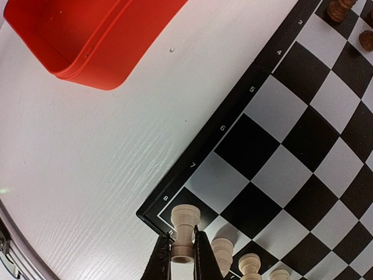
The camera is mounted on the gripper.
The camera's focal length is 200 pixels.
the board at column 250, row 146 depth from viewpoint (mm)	123
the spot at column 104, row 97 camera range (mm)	164
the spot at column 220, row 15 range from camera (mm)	135
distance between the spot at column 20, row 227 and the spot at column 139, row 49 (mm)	310
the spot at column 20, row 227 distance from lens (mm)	220
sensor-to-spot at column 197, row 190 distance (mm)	133
